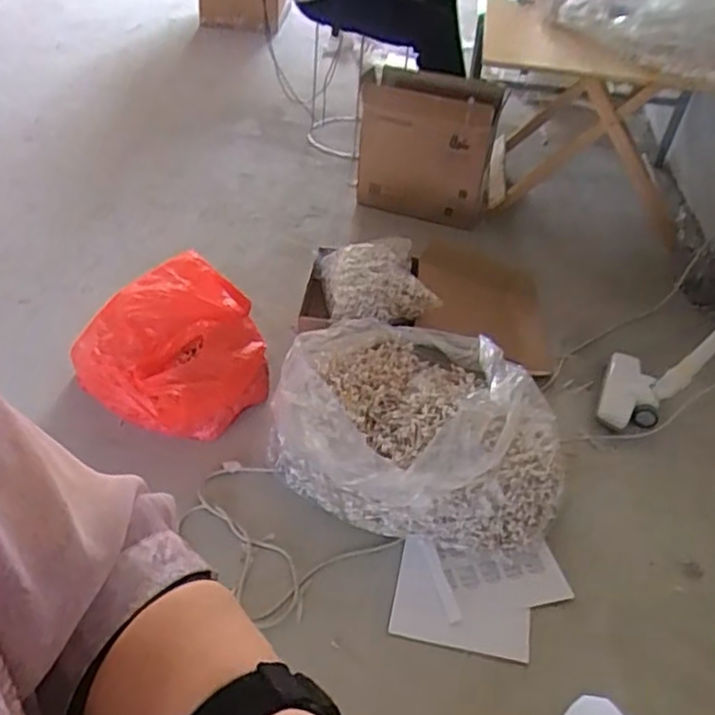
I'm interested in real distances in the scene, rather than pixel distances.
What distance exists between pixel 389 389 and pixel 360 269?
0.405 meters

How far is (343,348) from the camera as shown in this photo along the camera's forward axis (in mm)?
1353

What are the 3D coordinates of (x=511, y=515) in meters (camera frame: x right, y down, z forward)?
(0.259, 0.267, 1.162)

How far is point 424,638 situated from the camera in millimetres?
1073

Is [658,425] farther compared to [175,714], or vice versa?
[658,425]

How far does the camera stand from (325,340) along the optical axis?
51.62 inches

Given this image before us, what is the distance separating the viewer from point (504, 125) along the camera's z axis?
102.96 inches

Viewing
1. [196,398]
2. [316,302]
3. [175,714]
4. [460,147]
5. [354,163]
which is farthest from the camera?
[354,163]

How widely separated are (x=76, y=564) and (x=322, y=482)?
3.058ft

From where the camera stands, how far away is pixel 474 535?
117.4cm

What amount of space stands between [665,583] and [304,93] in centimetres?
196.8

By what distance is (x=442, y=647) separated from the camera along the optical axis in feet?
3.495

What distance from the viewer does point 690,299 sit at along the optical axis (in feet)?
5.860

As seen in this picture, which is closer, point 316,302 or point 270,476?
point 270,476

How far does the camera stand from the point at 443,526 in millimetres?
1178

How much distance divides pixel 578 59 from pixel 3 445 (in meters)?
2.313

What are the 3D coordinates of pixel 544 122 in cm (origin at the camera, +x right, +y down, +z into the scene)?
(69.0, -86.9, 254.5)

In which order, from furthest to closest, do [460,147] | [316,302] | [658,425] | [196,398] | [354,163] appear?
[354,163] > [460,147] > [316,302] > [658,425] > [196,398]

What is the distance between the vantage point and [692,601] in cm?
114.5

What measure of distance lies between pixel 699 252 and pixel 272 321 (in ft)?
3.921

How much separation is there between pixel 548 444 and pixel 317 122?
1658mm

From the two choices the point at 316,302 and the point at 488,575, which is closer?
the point at 488,575

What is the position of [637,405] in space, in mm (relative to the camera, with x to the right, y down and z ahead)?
(594, 101, 1459)
